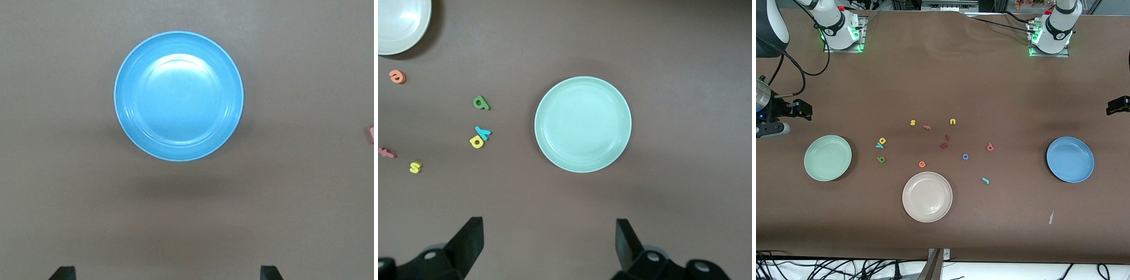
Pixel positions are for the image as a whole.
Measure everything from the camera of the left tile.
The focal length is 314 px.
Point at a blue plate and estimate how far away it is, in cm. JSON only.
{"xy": [179, 94], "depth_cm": 49.4}
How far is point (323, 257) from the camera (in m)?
0.579
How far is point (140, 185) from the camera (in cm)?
53.9
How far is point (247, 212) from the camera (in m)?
0.554
